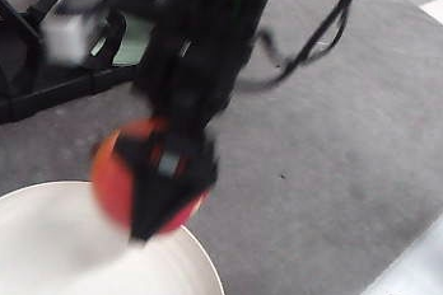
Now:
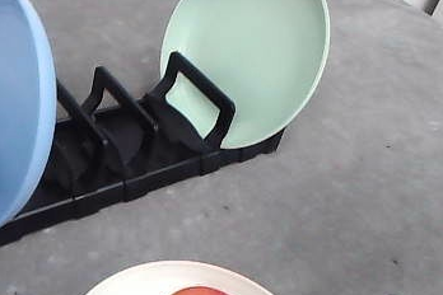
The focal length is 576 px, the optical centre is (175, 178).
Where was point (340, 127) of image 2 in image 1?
hidden
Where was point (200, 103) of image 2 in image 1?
hidden
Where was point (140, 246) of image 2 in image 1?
[29, 167]
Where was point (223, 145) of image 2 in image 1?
[115, 62]
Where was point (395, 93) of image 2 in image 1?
[286, 13]
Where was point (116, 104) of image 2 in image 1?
out of view
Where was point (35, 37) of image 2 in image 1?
out of view
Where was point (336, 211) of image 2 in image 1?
[228, 129]
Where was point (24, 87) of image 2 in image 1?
out of view
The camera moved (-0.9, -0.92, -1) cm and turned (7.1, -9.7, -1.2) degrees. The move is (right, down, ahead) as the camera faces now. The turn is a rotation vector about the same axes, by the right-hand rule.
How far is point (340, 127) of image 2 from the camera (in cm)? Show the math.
Same point in image 1: hidden, so can't triangulate
Estimated depth ~ 71.0 cm
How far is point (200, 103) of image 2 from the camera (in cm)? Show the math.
Same point in image 1: hidden, so can't triangulate
Estimated depth ~ 62.3 cm
